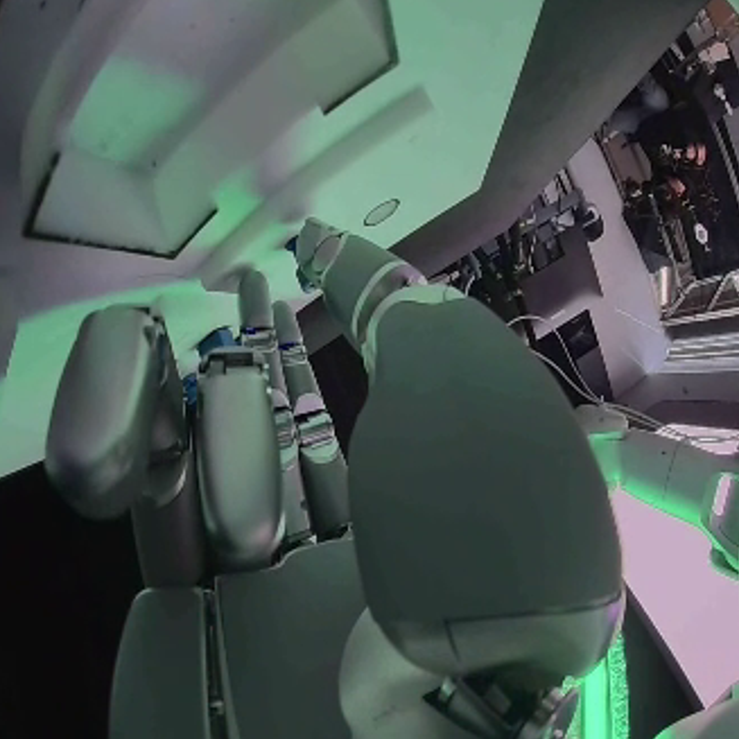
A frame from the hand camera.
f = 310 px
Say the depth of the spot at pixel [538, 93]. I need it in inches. 5.0 in
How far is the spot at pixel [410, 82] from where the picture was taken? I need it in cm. 8.1 cm
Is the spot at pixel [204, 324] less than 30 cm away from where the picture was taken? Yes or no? Yes
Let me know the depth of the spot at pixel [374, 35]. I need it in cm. 4.0 cm
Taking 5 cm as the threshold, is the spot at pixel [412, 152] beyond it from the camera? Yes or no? Yes
